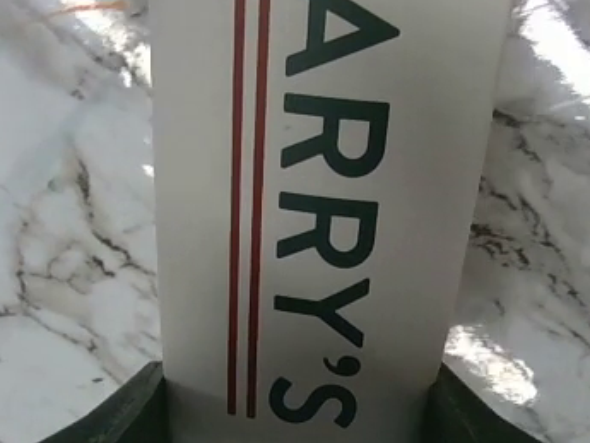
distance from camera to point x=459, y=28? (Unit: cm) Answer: About 10.1 cm
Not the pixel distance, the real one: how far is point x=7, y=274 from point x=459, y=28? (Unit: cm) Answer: About 12.7 cm
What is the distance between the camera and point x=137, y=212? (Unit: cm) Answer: About 15.9 cm
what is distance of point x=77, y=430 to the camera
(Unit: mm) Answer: About 102 mm
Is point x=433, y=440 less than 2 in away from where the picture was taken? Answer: No
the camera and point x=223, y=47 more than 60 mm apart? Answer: Yes
